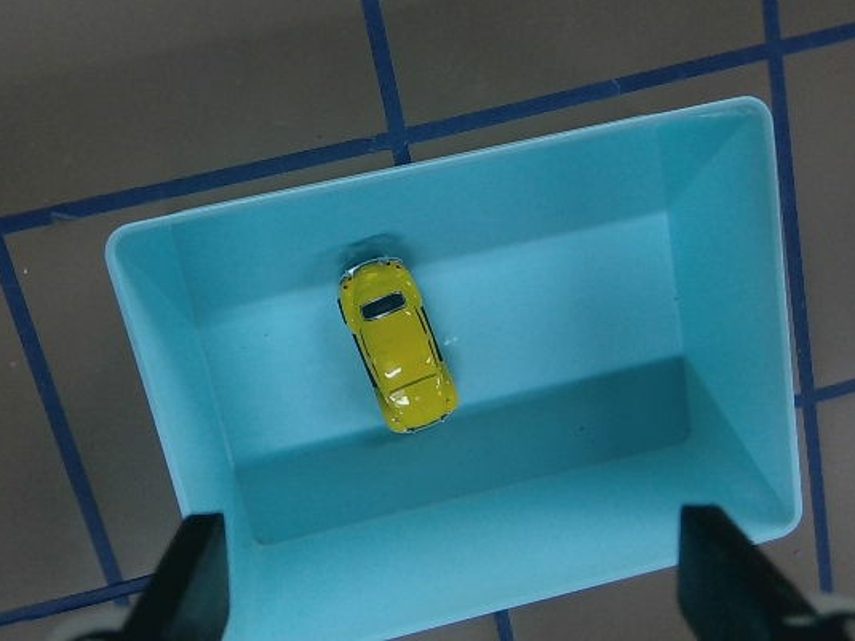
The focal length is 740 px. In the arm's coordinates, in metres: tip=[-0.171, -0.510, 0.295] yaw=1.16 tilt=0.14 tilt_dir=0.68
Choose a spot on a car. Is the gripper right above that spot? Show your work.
Car: at (384, 317)
Where the gripper would land: (354, 284)
Gap right in the picture ≈ 0.017 m
Gap up in the picture ≈ -0.018 m
Picture right, in the arm's axes = (cos(yaw), sin(yaw)) = (cos(1.16), sin(1.16)) = (0.399, 0.917)
Picture up, in the arm's axes = (-sin(yaw), cos(yaw)) = (-0.917, 0.399)
Move = gap right × picture right + gap up × picture up = 0.017 × (0.399, 0.917) + (-0.018) × (-0.917, 0.399) = (0.023, 0.008) m
Target = tip + move = (-0.171, -0.510) + (0.023, 0.008) = (-0.148, -0.502) m
Distance to move = √(0.023² + 0.008²) = 0.024 m
Lined up (within 0.02 m)? 0.024 ≥ 0.02, so no
